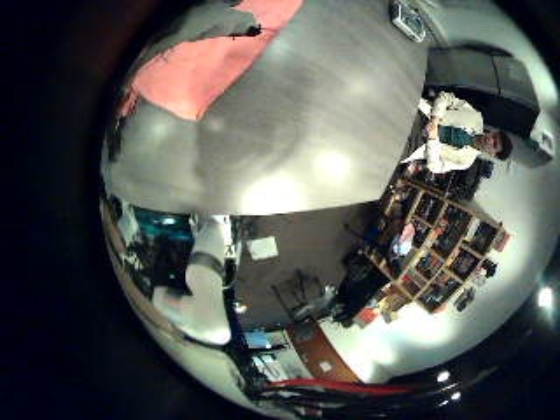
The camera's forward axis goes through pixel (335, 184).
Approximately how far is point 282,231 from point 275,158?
46.49 inches

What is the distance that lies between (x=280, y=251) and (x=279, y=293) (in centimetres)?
99.8

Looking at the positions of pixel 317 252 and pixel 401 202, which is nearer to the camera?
pixel 317 252

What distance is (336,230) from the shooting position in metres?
1.620

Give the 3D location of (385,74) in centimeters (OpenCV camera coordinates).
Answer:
(15.2, -33.8, 30.9)

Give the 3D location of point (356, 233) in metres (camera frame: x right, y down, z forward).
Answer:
(0.244, 0.592, 1.535)

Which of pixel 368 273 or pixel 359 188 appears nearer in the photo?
pixel 359 188

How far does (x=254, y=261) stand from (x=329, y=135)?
1.572m

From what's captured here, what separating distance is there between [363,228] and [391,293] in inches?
46.96

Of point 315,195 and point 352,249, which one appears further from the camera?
point 352,249

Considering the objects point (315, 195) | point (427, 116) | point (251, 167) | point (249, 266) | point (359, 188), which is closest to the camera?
point (251, 167)

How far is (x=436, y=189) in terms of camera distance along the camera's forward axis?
144.8 centimetres

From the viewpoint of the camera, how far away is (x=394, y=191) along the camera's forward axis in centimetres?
187.8

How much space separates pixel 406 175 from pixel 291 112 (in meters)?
1.959

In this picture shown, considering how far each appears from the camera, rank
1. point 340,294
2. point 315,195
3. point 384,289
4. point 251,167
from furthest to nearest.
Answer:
point 340,294 → point 384,289 → point 315,195 → point 251,167

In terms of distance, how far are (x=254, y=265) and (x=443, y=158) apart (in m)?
2.096

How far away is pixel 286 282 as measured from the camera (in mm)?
1533

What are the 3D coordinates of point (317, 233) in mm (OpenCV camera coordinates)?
(-216, 569, 1476)

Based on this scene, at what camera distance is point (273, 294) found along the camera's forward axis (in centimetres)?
151.5

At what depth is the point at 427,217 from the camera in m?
1.683

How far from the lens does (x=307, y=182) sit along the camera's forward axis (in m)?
0.320

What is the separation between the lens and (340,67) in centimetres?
24.5

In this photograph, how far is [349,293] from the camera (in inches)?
79.21
